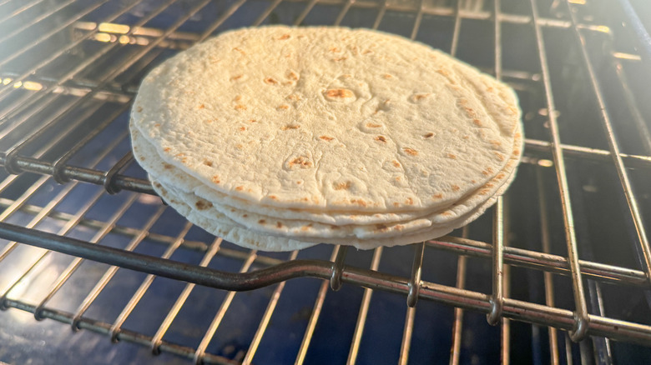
Question: What length does the round flour tortilla @ [329, 119] have?
Answer: about 19.5 centimeters

